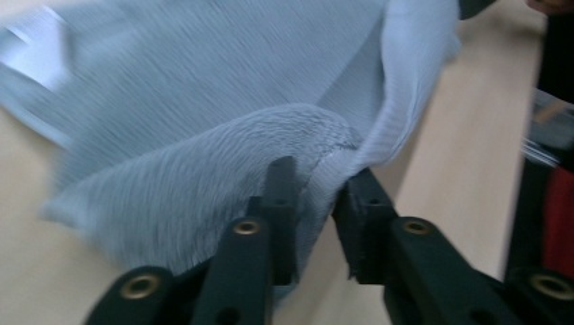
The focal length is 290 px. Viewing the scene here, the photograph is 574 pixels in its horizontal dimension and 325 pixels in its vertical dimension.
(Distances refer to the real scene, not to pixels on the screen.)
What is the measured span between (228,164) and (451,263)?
0.081m

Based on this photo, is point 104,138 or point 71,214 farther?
point 104,138

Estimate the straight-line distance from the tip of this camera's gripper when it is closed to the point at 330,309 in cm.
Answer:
7.7

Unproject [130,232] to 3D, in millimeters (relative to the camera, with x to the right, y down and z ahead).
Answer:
(-58, 26, 109)

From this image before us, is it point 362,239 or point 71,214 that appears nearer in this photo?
point 362,239

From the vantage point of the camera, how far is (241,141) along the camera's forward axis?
11.7cm

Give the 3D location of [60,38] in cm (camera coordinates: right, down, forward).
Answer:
(-15.1, -8.3, 19.4)

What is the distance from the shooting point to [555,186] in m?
0.287

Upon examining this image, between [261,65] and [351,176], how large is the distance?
115 mm

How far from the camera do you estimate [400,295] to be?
68mm

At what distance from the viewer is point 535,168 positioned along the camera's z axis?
0.306 m

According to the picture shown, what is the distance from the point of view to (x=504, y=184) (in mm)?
218

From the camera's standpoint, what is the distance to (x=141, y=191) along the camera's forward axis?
112mm

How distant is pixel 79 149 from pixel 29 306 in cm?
7.6

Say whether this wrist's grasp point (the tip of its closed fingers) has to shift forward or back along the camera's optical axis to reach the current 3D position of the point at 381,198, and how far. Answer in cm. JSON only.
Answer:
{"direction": "back", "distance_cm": 3.4}

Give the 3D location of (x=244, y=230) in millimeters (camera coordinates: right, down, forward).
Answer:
(-10, 17, 71)

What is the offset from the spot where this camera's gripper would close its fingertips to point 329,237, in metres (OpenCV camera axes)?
(0.015, 0.036, 0.057)

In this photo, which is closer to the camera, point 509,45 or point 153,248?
point 153,248

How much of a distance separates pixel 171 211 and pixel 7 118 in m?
0.157

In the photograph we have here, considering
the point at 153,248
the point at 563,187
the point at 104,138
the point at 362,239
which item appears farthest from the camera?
the point at 563,187

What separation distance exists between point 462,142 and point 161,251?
23.1 centimetres

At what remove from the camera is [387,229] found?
0.074 meters

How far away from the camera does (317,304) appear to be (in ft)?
0.492

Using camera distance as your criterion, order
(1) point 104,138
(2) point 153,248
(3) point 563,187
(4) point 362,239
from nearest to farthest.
(4) point 362,239 → (2) point 153,248 → (1) point 104,138 → (3) point 563,187

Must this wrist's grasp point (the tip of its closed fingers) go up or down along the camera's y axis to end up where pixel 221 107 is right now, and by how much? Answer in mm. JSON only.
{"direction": "up", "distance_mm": 40}

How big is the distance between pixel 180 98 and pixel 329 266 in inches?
5.07

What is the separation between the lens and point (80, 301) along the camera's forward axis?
0.441 feet
